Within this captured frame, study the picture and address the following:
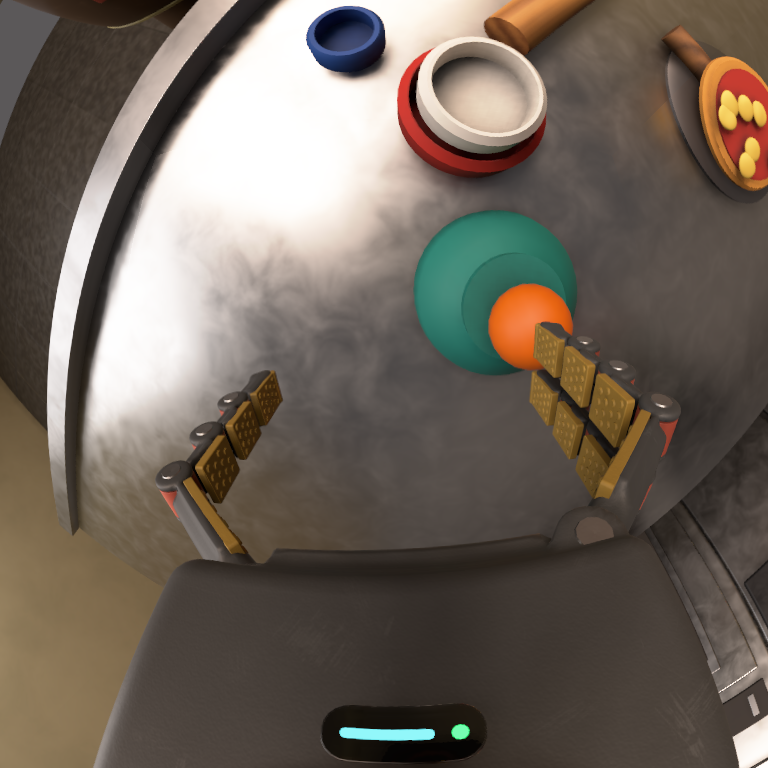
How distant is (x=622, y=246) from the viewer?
12.27 inches

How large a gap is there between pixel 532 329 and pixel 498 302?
3.9 centimetres

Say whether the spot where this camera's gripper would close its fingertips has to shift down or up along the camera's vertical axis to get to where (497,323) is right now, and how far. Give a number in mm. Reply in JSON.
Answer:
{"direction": "up", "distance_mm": 40}

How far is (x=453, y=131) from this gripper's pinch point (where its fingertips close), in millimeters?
203

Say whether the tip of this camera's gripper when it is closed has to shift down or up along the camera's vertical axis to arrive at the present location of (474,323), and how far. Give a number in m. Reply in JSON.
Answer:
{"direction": "up", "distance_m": 0.048}

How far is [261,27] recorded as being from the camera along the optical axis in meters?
0.21

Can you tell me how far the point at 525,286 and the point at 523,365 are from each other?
60 mm

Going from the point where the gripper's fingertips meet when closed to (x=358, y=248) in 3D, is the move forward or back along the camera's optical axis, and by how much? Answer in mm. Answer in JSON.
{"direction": "forward", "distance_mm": 169}

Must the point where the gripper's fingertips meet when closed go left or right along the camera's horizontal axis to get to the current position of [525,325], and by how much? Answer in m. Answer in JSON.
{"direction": "right", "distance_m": 0.089}

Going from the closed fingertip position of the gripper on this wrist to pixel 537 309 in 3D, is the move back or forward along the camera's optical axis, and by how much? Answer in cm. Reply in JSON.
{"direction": "forward", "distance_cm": 5.0}

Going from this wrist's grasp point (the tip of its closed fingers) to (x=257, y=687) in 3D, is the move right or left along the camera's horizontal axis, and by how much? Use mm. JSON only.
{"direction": "left", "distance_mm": 27}

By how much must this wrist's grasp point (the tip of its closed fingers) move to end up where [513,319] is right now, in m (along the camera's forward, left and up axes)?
(0.058, -0.082, 0.041)

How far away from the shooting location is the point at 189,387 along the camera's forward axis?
1.389ft

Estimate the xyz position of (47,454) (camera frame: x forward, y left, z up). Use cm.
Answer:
(148.0, 234.8, -49.2)

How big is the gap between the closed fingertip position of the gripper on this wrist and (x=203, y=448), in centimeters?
10.1

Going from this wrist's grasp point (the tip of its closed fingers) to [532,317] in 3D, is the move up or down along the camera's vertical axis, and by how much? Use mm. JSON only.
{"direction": "up", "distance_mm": 41}

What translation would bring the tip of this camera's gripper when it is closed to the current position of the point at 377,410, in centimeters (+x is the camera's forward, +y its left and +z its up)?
(25.7, 1.9, -3.9)

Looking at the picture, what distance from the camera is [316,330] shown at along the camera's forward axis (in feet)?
1.25

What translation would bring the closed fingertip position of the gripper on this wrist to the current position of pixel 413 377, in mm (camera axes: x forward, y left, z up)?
(234, -25, 2)

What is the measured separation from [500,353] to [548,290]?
0.06 metres
